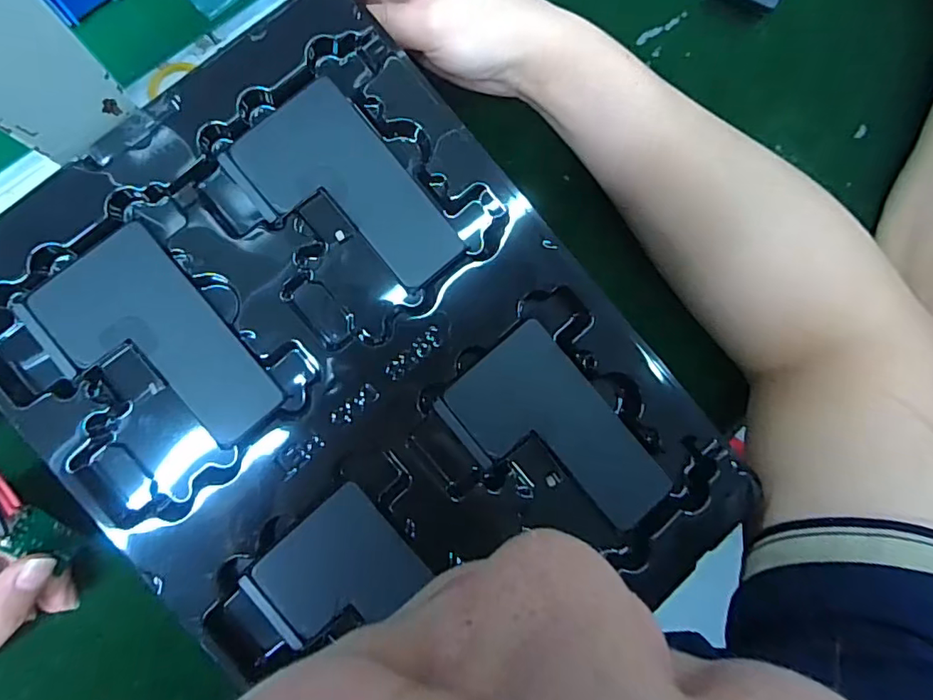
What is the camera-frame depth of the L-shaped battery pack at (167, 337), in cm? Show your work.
Opposite edges: (73, 262), (229, 448)
Real size parallel to the image plane ≈ 9.7 cm
Apparent size = √((229 - 73)² + (448 - 262)²) = 243 px
Focal length ≈ 550 px
Distance = focal length · real size / apparent size = 550 · 9.7 / 243 = 22.0 cm
